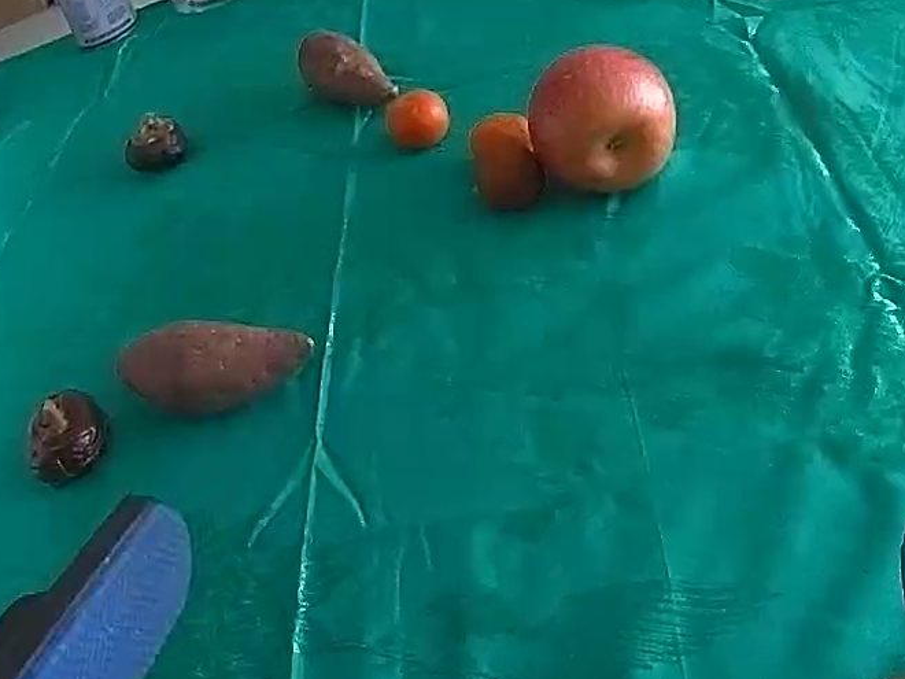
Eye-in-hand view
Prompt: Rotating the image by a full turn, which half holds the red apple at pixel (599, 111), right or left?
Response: Right

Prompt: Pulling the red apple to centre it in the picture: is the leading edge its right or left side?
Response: Left

